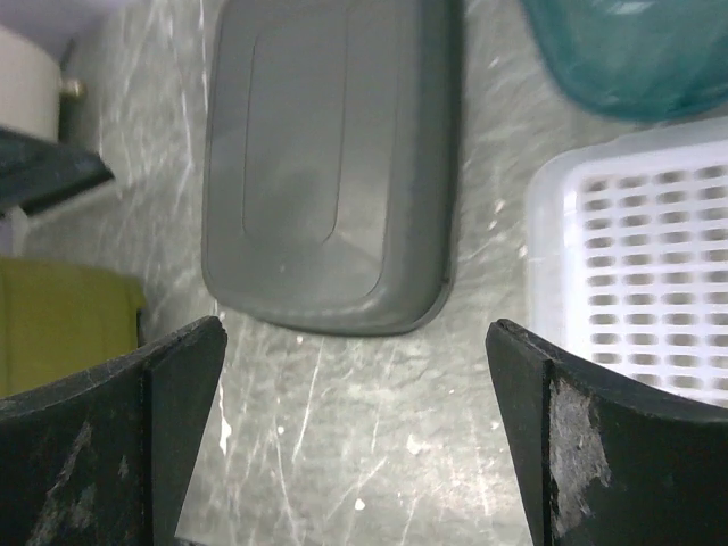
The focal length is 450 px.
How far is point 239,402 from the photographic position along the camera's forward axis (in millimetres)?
478

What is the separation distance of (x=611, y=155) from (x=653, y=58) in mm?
68

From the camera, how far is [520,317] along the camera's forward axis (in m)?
0.336

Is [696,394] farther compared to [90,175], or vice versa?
[90,175]

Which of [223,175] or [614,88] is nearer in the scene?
[614,88]

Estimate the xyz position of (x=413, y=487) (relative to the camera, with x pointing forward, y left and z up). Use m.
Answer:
(0.373, -0.034, -0.183)

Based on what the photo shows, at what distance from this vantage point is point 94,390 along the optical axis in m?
0.080

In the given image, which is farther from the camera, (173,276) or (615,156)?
(173,276)

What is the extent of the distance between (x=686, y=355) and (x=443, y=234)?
18.2 cm

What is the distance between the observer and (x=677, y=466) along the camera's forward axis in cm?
6.1

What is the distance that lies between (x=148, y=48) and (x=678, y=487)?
2.323ft

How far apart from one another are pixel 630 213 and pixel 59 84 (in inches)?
29.36

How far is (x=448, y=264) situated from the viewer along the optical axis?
1.198ft

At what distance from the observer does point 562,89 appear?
1.074 feet

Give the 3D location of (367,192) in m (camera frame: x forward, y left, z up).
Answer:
(0.339, 0.004, 0.058)

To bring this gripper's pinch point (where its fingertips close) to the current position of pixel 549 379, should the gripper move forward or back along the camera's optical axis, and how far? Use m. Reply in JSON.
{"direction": "back", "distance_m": 0.048}

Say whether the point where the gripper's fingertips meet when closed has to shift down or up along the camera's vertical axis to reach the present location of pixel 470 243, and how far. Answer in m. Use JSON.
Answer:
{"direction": "up", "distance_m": 0.037}

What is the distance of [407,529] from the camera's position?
14.74 inches

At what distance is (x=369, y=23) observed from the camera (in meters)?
0.344

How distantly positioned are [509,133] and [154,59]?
490mm

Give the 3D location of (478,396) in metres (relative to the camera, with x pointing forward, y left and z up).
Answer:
(0.350, -0.083, -0.099)

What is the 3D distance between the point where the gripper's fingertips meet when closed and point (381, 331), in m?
0.233

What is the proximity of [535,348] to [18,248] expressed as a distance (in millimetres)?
908

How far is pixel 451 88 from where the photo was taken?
0.356m

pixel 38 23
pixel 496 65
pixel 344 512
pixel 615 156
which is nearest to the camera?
pixel 615 156

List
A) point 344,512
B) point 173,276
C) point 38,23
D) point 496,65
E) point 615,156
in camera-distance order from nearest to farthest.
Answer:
point 615,156, point 496,65, point 344,512, point 173,276, point 38,23

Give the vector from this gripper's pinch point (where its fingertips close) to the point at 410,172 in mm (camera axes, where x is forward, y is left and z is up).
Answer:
(184, -31, 89)
